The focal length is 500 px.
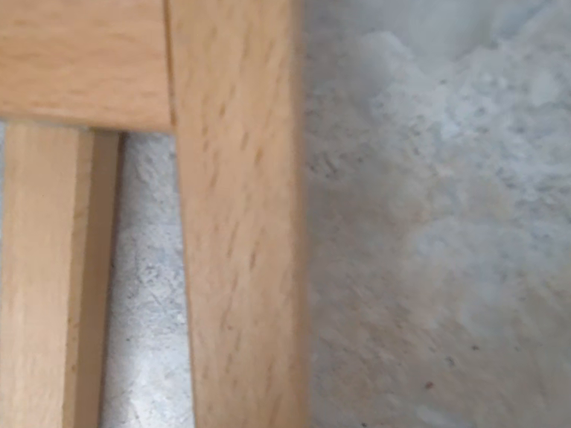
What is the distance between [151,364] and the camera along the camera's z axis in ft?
0.369

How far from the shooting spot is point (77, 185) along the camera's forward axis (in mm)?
92

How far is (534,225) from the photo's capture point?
0.330ft

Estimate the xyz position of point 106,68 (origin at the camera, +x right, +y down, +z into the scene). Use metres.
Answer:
(-0.028, -0.020, 0.079)

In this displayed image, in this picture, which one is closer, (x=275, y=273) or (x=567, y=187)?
(x=275, y=273)

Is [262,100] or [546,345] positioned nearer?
[262,100]

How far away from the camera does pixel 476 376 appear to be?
102 millimetres

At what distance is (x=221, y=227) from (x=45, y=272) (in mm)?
42

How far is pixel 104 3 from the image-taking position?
3.11 inches

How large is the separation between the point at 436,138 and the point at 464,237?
19 mm

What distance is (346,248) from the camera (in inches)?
4.17

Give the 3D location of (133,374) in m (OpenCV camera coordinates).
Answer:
(-0.037, 0.036, 0.113)

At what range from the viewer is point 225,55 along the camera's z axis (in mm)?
74

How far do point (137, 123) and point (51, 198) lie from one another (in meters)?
0.027

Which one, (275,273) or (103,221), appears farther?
(103,221)

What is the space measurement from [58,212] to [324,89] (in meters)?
0.057

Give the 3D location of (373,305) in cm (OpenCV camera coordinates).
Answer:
(1.8, 1.9, 10.5)

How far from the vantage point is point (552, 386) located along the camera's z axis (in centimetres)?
10.0

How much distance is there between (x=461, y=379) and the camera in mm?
102

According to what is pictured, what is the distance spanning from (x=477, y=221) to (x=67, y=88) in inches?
3.05
